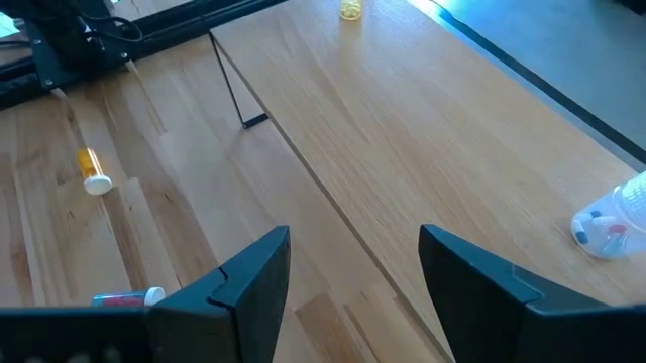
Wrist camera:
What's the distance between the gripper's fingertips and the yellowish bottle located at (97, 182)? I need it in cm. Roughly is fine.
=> About 39 cm straight-line.
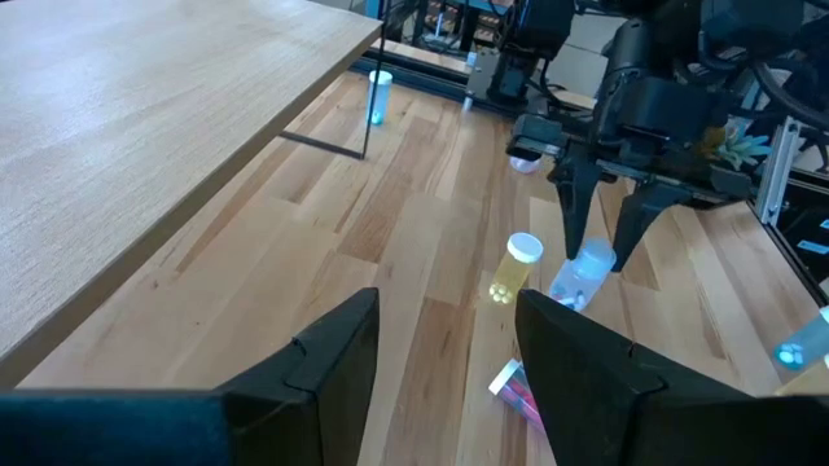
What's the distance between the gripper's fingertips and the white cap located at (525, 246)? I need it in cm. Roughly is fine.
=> About 22 cm straight-line.
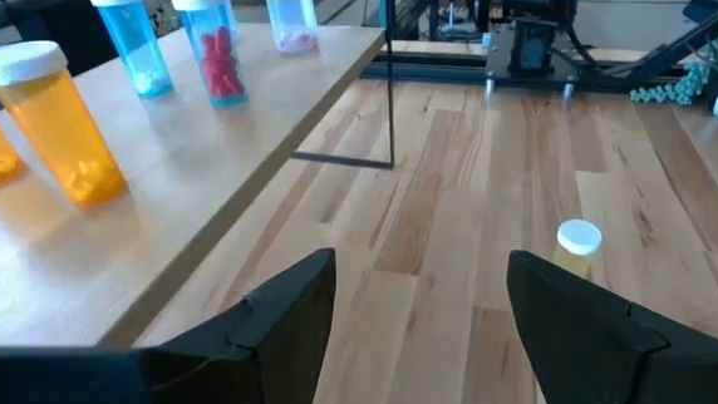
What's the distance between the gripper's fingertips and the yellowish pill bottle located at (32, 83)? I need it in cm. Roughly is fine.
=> About 16 cm straight-line.
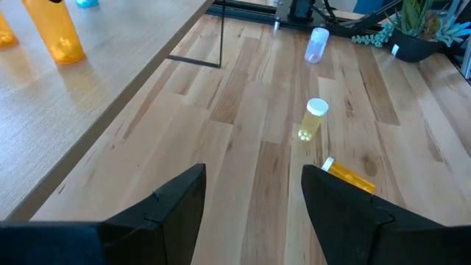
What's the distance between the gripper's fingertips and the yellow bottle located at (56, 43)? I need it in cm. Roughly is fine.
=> About 18 cm straight-line.
